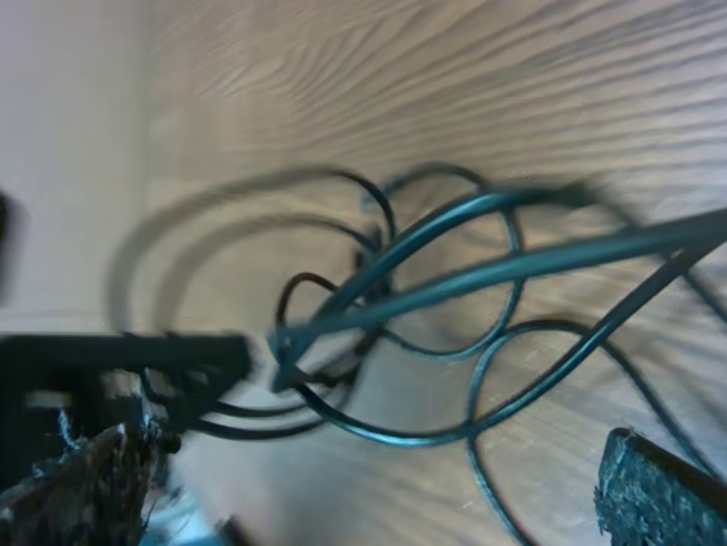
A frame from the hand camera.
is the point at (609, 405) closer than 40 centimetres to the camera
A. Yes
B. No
A

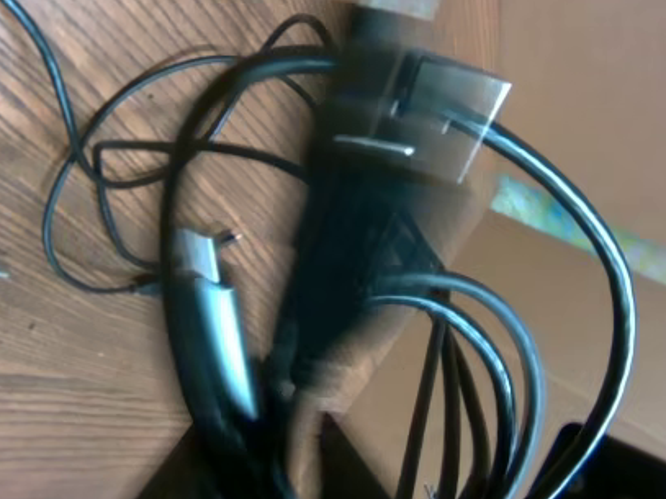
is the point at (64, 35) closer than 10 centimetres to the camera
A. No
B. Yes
A

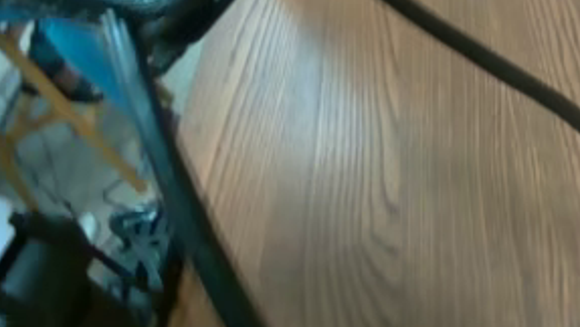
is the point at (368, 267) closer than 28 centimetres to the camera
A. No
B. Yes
A

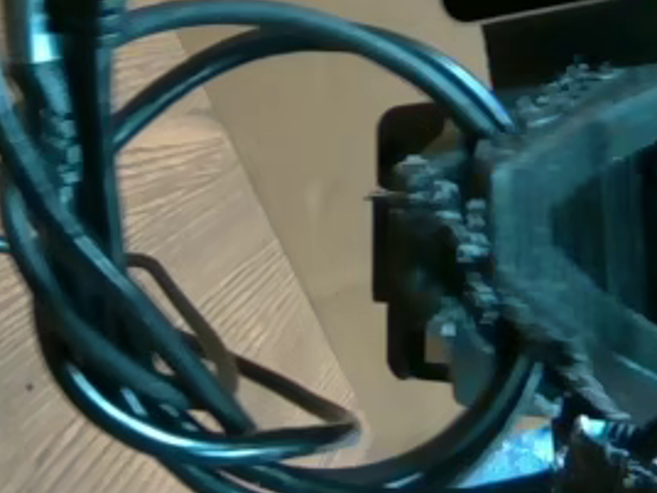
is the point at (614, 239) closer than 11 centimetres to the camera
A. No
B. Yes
A

